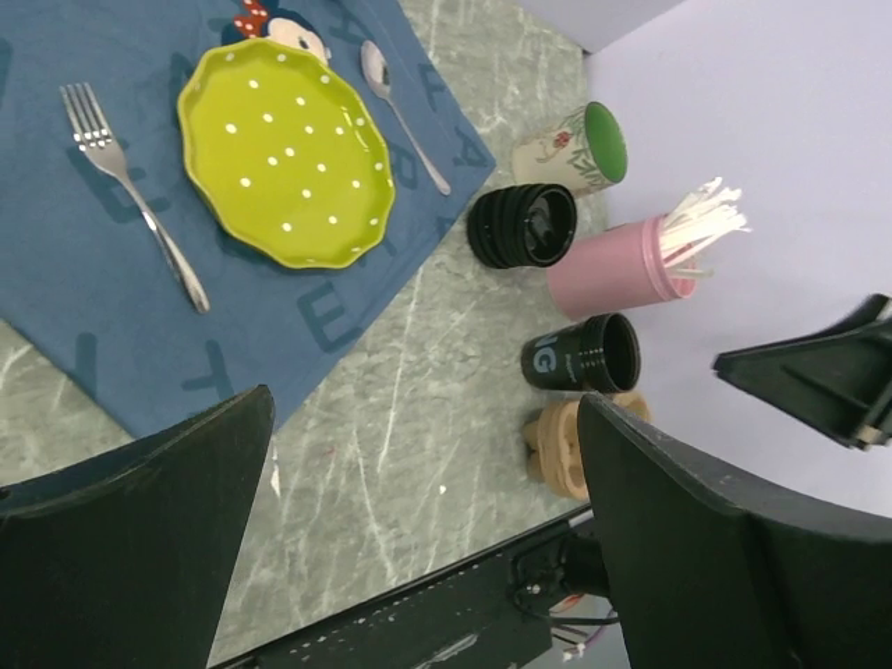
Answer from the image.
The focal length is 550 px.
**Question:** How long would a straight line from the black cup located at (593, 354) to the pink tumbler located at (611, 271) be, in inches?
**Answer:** 5.0 inches.

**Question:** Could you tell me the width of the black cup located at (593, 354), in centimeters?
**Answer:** 7.5 centimeters.

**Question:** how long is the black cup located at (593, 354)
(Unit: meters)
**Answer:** 0.135 meters.

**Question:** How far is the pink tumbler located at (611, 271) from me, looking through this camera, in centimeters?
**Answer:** 66.6 centimeters.

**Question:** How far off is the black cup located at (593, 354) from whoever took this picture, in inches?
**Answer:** 23.6 inches.

